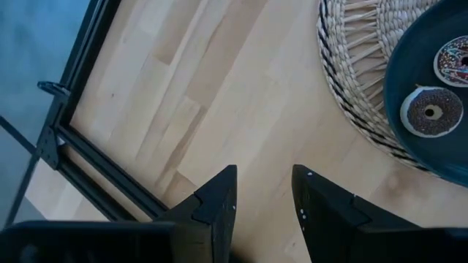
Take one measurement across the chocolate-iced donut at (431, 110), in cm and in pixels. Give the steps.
Physical span ≈ 4.9 cm
Edge pixels: (431, 87), (431, 137)
Apparent span = 137 - 87 = 50 px
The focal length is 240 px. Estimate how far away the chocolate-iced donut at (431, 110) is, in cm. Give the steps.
Distance from the camera = focal length × physical span / apparent span = 240 × 4.9 / 50 = 23.5 cm
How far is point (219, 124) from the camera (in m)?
0.336
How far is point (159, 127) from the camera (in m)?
0.370
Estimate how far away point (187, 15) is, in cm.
35.2
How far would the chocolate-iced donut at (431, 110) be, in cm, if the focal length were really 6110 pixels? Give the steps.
Distance from the camera = focal length × physical span / apparent span = 6110 × 4.9 / 50 = 598.8 cm
